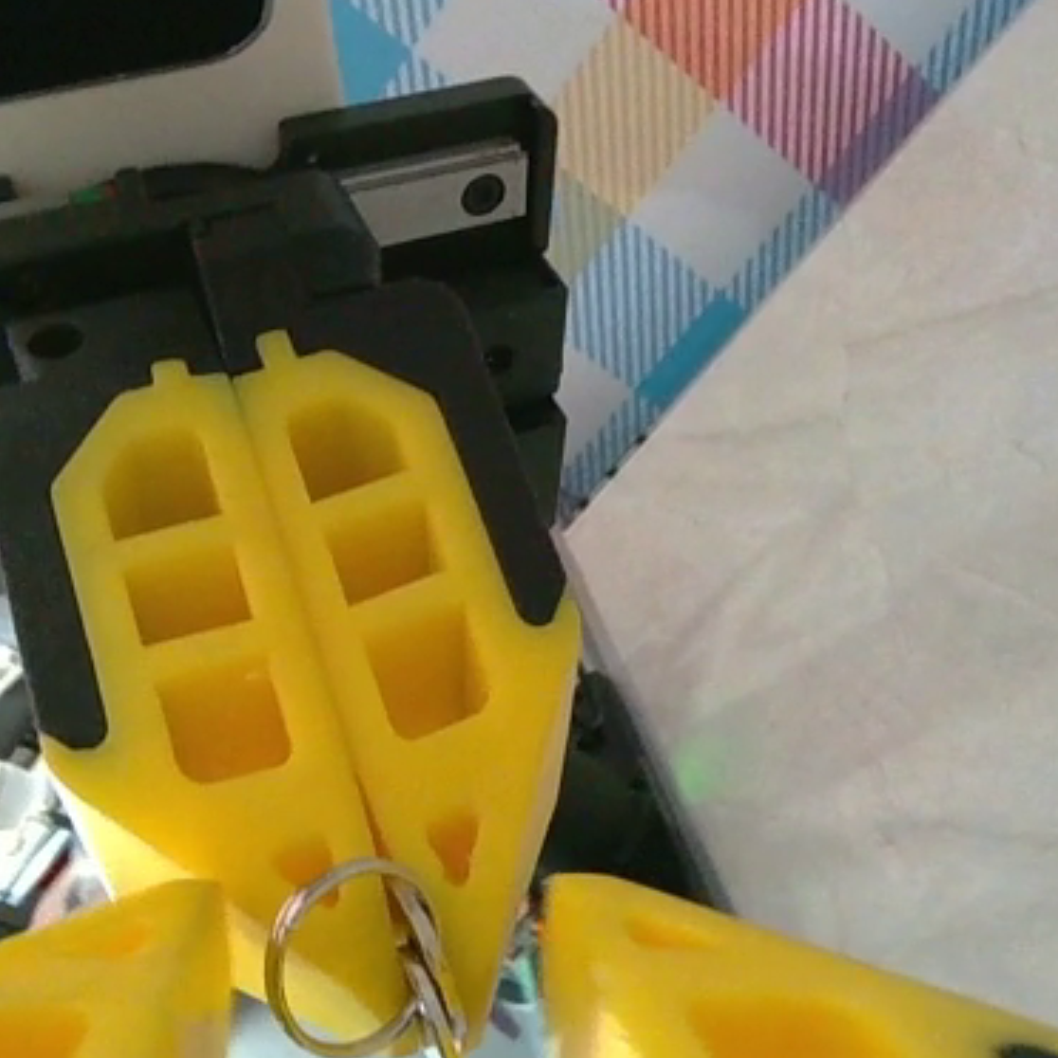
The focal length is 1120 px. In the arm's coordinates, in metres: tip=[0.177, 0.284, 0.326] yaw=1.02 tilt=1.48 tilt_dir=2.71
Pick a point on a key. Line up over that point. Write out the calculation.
Key: at (445, 1036)
Going straight down, the gripper lands at: (382, 934)
Gap right in the picture ≈ -0.002 m
Gap up in the picture ≈ -0.006 m
Picture right, in the arm's axes = (cos(yaw), sin(yaw)) = (cos(1.02), sin(1.02)) = (0.523, 0.852)
Picture up, in the arm's axes = (-sin(yaw), cos(yaw)) = (-0.852, 0.523)
Move = gap right · picture right + gap up · picture up = -0.002 · (0.523, 0.852) + (-0.006) · (-0.852, 0.523) = (0.004, -0.005) m
New position = tip + move = (0.177, 0.284) + (0.004, -0.005) = (0.181, 0.279) m
Distance to move = √(0.004² + (-0.005)²) = 0.006 m
Lined up before the move (within 0.02 m)? 0.006 < 0.02, so yes
